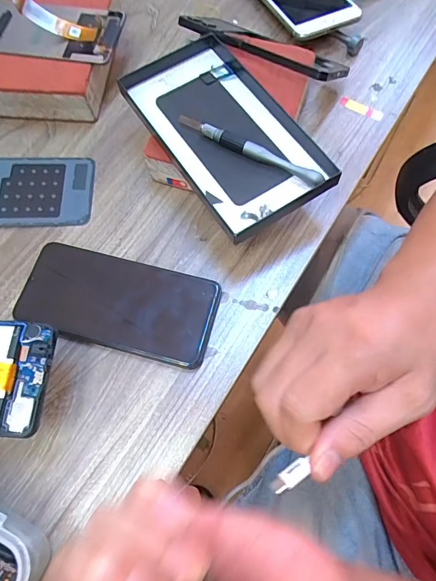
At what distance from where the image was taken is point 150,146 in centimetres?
34.1

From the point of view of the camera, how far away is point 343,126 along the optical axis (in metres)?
0.394

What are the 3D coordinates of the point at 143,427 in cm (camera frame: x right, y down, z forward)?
(-5.6, 10.4, 29.9)

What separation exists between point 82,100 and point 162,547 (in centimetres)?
37.7

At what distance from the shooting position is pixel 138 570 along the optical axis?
0.158 m

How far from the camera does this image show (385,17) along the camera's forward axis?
0.442 meters

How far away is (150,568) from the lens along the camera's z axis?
158 millimetres

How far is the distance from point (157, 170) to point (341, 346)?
0.769 feet

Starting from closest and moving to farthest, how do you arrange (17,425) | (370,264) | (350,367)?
(350,367)
(17,425)
(370,264)

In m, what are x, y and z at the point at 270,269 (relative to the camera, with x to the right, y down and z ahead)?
(0.045, -0.018, 0.343)

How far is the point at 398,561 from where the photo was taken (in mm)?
376

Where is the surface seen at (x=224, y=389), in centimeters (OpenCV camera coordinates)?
(0.5, 7.7, 30.9)

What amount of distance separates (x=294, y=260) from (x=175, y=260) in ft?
0.343

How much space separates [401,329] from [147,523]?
156mm

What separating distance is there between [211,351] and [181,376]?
0.031m

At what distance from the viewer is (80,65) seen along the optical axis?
0.383 meters

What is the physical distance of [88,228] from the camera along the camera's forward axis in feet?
1.190

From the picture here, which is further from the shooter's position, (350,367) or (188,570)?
(350,367)

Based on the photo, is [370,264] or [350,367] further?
[370,264]

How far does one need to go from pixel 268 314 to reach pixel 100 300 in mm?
139

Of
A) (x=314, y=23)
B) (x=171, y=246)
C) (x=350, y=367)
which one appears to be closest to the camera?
(x=350, y=367)

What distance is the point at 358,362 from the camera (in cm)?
20.6

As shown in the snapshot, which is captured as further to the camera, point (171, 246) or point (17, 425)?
point (171, 246)
